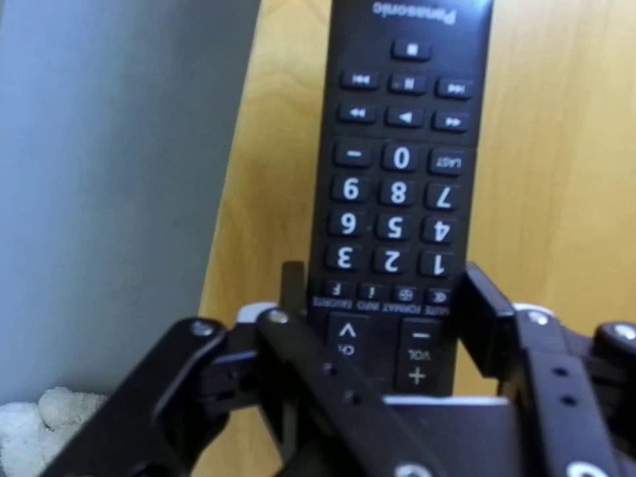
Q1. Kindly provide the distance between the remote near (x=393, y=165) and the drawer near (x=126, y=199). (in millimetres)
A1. 322 mm

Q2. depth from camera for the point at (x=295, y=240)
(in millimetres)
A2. 203 mm

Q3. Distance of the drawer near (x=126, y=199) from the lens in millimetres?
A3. 411 mm

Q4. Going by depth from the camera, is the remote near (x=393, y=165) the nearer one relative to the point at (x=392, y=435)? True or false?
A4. false

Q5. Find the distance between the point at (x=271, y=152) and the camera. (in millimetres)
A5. 198 mm

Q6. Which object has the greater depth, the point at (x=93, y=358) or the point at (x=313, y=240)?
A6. the point at (x=93, y=358)

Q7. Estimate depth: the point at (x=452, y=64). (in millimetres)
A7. 154 mm

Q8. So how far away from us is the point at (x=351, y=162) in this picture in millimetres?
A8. 150 mm

